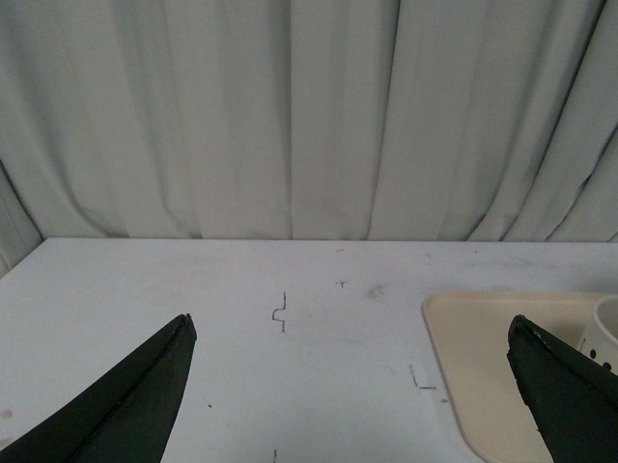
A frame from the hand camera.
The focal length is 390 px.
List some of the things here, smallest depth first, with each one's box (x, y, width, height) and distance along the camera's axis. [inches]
- white cup: [577, 295, 41, 78]; 13.3 in
- gray curtain: [0, 0, 618, 270]; 19.2 in

